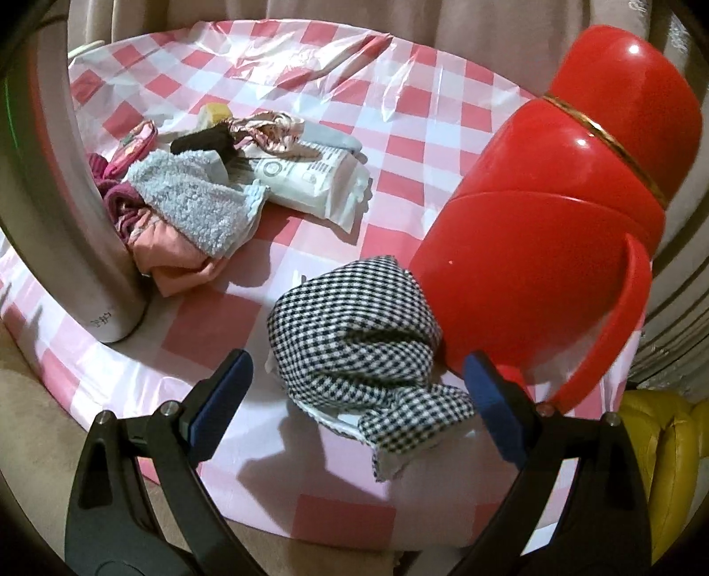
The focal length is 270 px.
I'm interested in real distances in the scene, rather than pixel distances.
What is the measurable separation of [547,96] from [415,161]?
0.271 m

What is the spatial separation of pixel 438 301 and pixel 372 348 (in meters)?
0.064

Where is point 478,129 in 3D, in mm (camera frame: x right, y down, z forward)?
(197, -241, 369)

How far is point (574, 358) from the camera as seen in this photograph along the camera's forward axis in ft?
0.664

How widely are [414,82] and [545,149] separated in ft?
1.287

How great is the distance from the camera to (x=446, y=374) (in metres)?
0.171

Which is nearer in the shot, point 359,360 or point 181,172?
point 359,360

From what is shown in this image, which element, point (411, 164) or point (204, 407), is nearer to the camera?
point (204, 407)

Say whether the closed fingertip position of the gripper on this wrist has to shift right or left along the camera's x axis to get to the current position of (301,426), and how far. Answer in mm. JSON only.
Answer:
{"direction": "left", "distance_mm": 32}

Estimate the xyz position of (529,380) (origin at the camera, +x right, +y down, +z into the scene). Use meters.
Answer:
(0.140, 0.085, 0.180)

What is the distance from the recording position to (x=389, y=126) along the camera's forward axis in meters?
0.381

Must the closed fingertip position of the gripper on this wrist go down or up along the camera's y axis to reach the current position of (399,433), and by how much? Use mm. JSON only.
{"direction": "down", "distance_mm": 27}

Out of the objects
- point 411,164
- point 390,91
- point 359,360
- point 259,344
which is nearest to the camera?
point 359,360

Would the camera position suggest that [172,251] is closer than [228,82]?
Yes

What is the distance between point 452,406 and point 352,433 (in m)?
0.045

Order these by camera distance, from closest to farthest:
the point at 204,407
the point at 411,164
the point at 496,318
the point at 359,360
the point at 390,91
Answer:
the point at 204,407 < the point at 359,360 < the point at 496,318 < the point at 411,164 < the point at 390,91

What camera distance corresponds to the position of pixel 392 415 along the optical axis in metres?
0.102

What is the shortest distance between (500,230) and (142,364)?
0.216 meters

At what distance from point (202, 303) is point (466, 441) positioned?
19.8 cm

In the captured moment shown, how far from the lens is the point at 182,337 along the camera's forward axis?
0.145 m

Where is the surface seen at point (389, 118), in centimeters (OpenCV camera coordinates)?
(5.0, -25.2, 38.3)

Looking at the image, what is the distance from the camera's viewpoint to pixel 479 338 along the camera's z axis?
137 millimetres

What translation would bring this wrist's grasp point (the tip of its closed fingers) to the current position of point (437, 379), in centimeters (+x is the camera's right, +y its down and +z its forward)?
(5.2, 3.2, 3.8)

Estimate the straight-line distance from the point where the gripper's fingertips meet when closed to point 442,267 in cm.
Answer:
6.5

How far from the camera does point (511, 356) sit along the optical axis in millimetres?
131

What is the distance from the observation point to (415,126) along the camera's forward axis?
14.93 inches

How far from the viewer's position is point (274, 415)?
134mm
